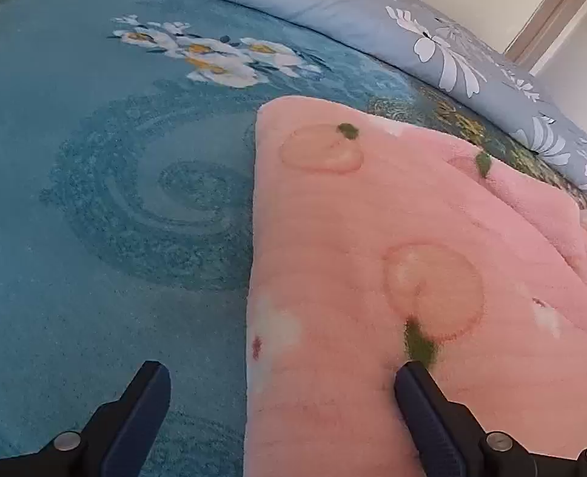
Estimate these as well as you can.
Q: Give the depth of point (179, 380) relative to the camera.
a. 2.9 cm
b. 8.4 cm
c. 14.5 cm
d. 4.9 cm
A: c.
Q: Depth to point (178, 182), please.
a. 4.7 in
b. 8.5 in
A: b.
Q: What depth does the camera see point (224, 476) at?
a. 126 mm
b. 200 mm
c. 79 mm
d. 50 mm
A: a.
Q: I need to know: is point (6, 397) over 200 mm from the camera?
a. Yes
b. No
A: b.
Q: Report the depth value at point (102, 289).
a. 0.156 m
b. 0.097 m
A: a.
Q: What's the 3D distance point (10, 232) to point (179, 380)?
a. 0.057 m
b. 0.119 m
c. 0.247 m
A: b.
